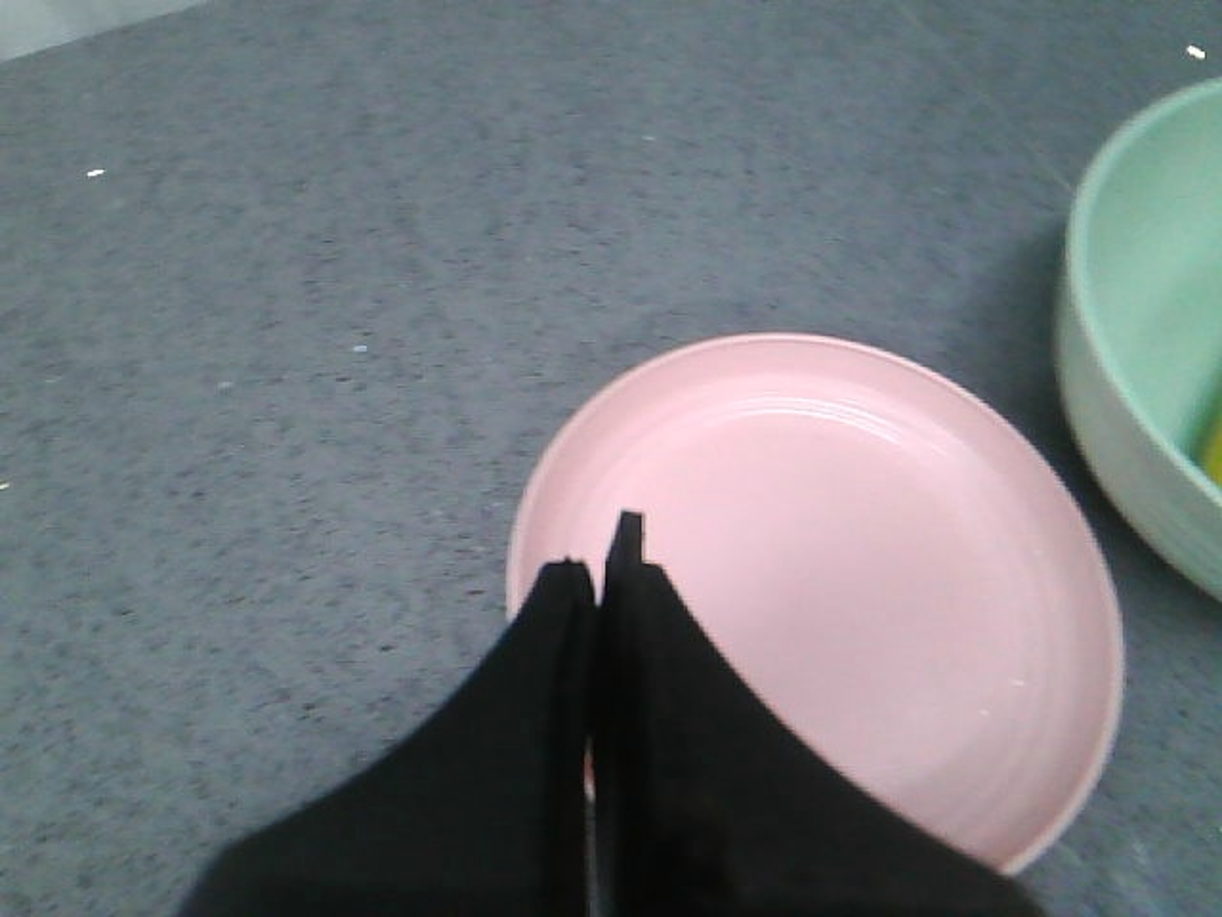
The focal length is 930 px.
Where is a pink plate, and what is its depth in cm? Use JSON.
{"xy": [875, 549], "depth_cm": 33.9}
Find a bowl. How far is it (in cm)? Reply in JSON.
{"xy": [1138, 310], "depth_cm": 35.9}
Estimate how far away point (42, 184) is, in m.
0.460
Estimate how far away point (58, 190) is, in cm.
45.7
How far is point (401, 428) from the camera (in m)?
0.380
